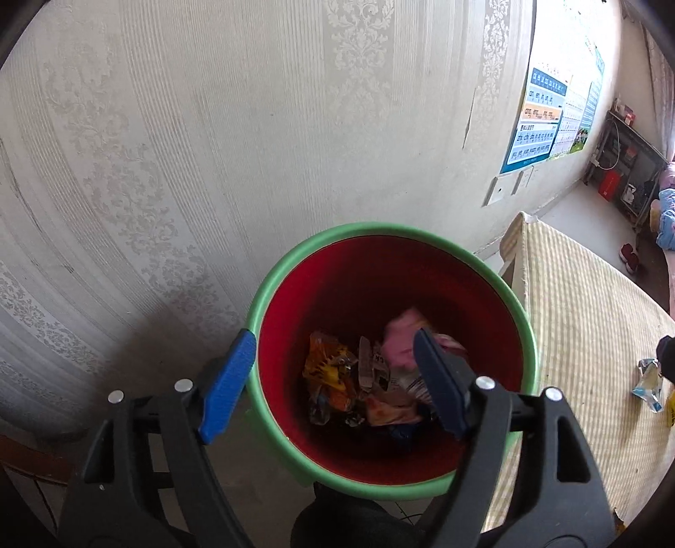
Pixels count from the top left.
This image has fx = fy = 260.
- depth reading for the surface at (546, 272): 0.249 metres
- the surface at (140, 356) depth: 0.330 metres
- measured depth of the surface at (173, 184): 0.206 metres
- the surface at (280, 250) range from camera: 0.343 metres
